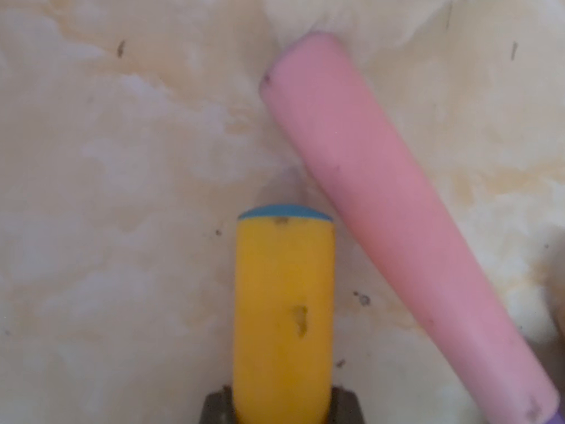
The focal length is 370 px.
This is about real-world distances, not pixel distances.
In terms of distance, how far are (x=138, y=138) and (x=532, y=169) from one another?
0.407 ft

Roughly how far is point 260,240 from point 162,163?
4.2 centimetres

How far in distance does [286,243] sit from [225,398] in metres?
0.041

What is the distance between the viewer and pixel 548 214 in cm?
12.1

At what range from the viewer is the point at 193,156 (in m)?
0.108

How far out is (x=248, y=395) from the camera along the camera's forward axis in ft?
0.267

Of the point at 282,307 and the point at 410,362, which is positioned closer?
the point at 282,307

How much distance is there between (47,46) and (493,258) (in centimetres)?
14.6

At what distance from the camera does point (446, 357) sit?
0.094 meters

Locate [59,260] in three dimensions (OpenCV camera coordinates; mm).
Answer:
(-60, 12, 100)

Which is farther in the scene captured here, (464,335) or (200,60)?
(200,60)

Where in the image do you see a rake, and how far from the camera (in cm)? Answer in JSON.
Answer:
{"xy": [285, 312], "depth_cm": 8.1}

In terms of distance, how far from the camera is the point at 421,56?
0.122 meters

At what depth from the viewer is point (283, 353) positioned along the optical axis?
0.080 m

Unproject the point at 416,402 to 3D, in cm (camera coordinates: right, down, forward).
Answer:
(3.8, 5.1, 10.9)

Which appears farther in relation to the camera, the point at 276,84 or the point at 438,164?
the point at 438,164

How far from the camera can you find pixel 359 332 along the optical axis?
0.357ft

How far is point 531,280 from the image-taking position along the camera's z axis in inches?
4.65
